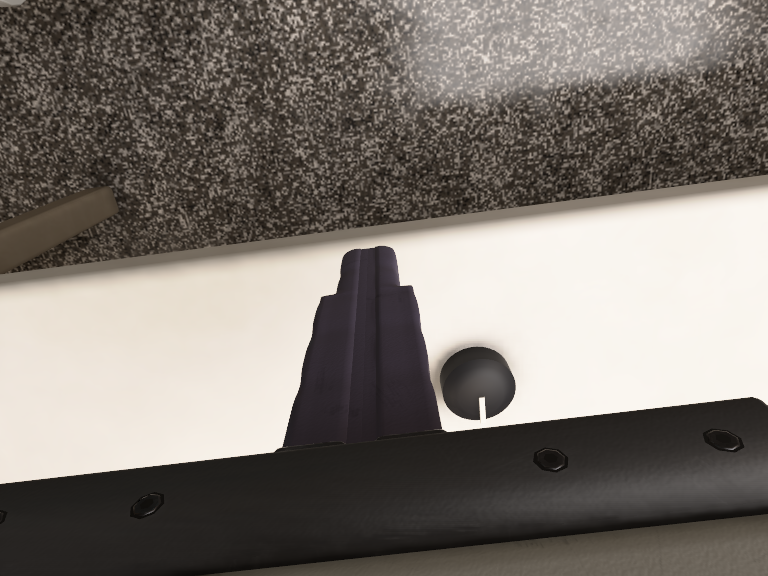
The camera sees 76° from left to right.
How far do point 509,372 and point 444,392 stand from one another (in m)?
0.05

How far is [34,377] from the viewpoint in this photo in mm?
360

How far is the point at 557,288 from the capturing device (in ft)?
1.11

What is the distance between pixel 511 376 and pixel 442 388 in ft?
0.16

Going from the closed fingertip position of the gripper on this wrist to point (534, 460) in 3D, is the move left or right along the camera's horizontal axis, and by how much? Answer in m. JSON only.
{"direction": "right", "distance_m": 0.026}

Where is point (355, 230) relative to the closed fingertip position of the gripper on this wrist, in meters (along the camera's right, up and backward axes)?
(-0.015, 0.035, -0.141)

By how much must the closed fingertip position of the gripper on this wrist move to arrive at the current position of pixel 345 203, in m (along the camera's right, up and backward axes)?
(-0.078, 0.176, -0.855)

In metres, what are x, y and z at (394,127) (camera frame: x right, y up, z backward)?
(0.021, 0.326, -1.003)

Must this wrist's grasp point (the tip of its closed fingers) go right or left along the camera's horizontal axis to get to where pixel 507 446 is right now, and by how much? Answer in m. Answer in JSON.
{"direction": "right", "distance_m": 0.023}

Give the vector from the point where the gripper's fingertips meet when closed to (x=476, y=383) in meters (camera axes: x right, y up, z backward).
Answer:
(0.069, -0.071, -0.131)

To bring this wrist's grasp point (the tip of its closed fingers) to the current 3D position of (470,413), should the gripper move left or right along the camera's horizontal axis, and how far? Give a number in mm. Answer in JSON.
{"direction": "right", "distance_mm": 66}

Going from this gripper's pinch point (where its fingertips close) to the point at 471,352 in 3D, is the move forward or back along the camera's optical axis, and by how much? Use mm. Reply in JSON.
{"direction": "forward", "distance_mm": 141}

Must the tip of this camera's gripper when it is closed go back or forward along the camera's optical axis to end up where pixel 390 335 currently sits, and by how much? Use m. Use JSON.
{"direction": "back", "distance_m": 0.078}

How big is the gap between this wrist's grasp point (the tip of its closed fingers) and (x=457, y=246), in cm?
13.2

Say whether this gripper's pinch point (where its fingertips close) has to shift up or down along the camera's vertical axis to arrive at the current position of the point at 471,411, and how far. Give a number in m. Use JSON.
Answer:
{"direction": "down", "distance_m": 0.093}

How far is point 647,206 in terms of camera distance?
0.32 m

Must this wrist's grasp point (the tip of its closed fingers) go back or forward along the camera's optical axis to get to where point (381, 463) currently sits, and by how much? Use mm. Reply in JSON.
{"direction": "back", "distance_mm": 135}

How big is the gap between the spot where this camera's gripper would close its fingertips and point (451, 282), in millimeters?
138

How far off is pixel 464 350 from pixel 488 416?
0.166 ft

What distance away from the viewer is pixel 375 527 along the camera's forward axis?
6.3 centimetres
